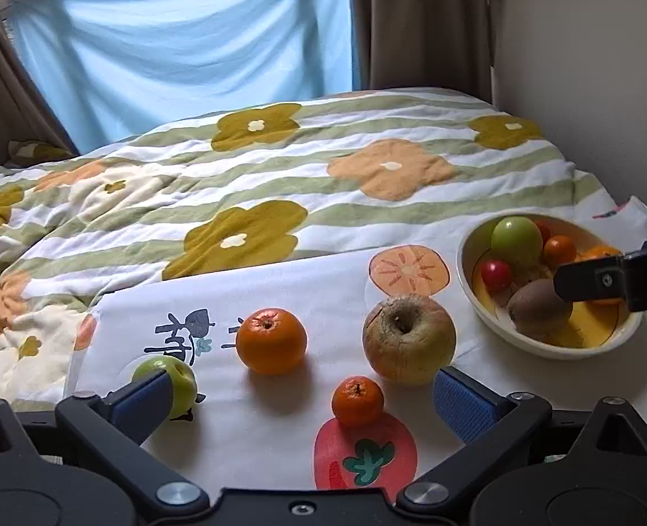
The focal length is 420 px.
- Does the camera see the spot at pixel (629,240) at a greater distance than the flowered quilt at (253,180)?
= No.
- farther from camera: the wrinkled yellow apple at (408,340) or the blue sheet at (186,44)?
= blue sheet
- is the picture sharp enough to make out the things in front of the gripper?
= yes, they're reasonably clear, though the image is a bit soft and grainy.
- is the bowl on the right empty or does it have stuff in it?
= it has fruit in it
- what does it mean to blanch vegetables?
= boil them briefly, then cool them in ice water
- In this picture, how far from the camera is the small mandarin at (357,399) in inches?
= 11.5
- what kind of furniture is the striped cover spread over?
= a bed
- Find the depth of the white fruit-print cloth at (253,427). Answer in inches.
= 12.2
